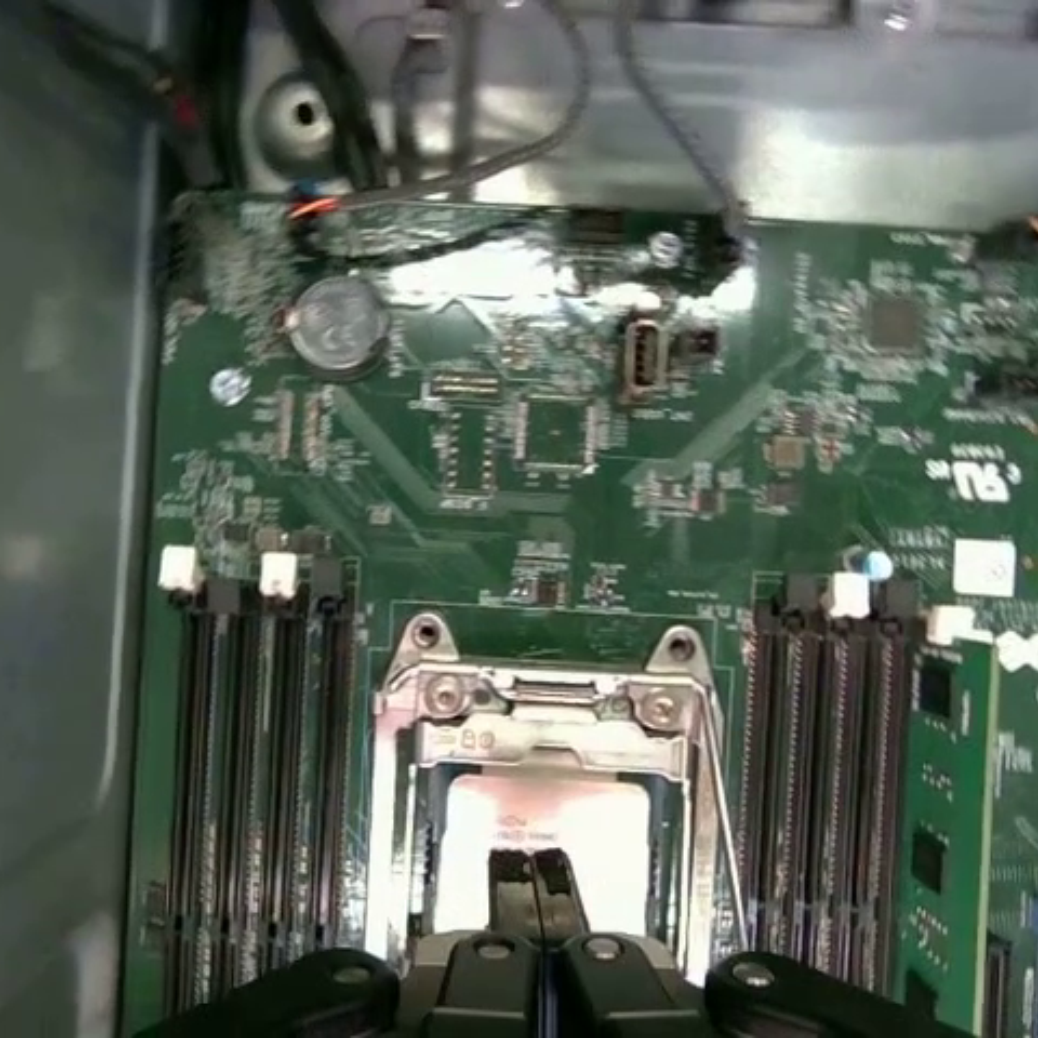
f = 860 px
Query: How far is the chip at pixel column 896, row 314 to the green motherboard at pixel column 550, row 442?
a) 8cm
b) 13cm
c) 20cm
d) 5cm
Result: a
